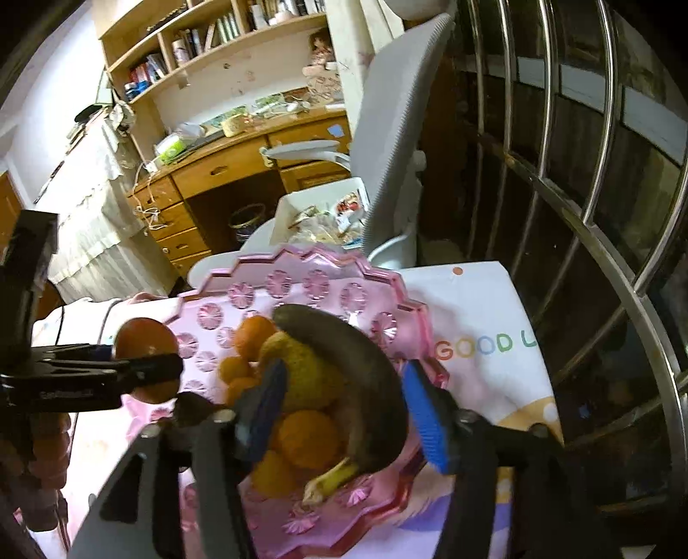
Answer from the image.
Give me the direct distance from the spot at (208, 148) to the banana at (344, 370). I need it in millimetres. Answer in JSON.
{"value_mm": 1128}
At what distance from the camera does the banana at (344, 370) appear (millimetres)? Answer in JSON.
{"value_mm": 166}
Compute the depth of the spot at (535, 248) in camera coordinates. I need it in millimetres. Answer in JSON.
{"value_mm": 363}
From the camera's point of view, which is nearer: the spot at (140, 174) or the spot at (208, 148)? Answer in JSON.
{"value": "spot at (208, 148)"}
Which of the spot at (339, 115) and the spot at (216, 197) is the camera farther from? Answer in JSON.
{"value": "spot at (216, 197)"}
How much distance separates the camera from the spot at (211, 146) (millimetres)? Answer in JSON.
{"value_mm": 878}
How far back from the lens is the spot at (353, 241) (millimetres)? Answer in JSON.
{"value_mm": 593}
Estimate the true distance between the spot at (140, 174) and the spot at (535, 248). I need it in millimetres. Answer in JSON.
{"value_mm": 1741}
